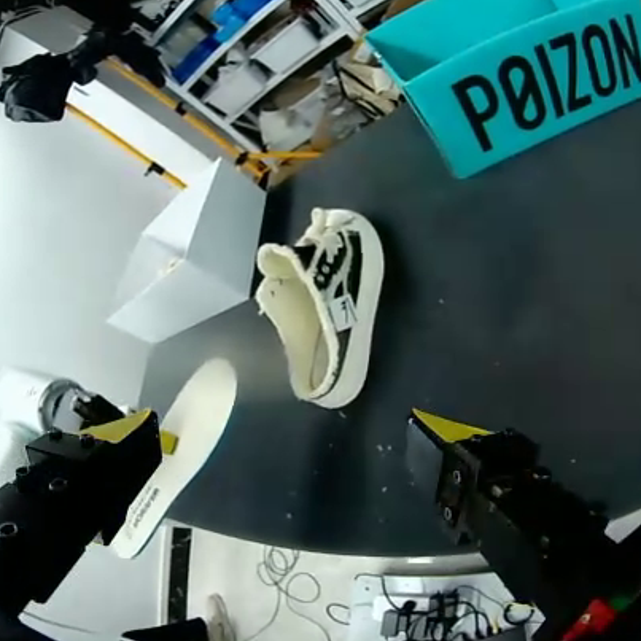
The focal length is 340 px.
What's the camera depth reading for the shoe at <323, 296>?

about 34cm

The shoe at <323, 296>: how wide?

about 14cm

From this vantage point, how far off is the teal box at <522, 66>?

about 22cm

